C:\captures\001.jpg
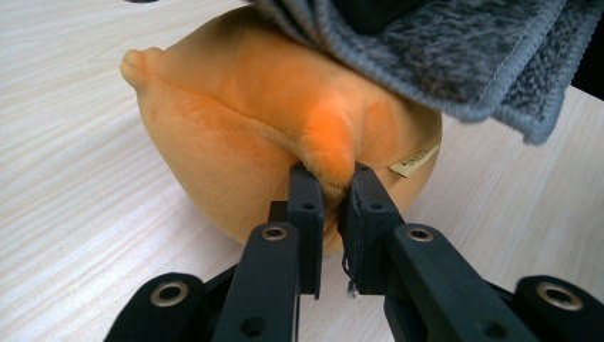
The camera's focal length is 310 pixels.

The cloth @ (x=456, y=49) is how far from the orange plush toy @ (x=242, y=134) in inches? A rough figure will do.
3

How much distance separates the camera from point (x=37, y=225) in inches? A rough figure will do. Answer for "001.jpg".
6

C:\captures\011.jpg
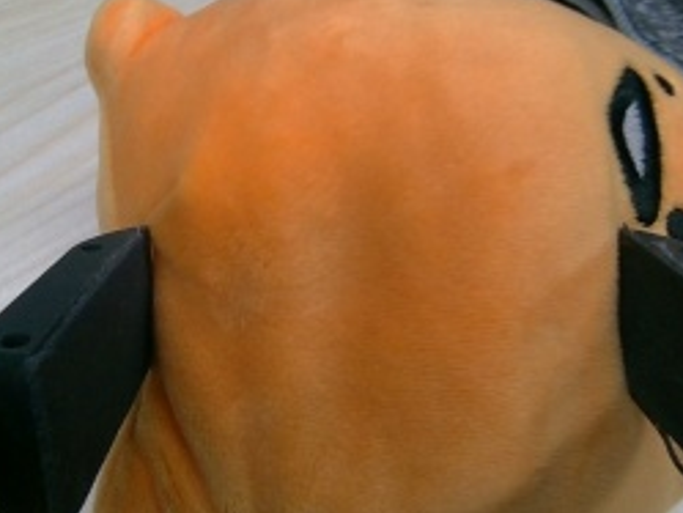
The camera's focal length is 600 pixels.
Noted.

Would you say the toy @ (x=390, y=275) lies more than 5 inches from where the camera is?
Nope

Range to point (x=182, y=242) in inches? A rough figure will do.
4

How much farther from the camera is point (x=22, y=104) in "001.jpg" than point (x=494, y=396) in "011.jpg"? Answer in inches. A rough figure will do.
5

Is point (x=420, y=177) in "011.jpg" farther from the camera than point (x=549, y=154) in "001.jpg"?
Nope

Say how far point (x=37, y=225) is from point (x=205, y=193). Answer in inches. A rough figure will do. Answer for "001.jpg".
5

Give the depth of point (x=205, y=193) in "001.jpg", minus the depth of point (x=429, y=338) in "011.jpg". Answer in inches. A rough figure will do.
1

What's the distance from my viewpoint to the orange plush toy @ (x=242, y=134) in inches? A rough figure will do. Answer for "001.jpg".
4

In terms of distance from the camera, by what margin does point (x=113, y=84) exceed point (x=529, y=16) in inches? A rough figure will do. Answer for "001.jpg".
6

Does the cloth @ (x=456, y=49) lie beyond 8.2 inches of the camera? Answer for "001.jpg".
Nope

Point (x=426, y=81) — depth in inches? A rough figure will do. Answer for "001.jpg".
4

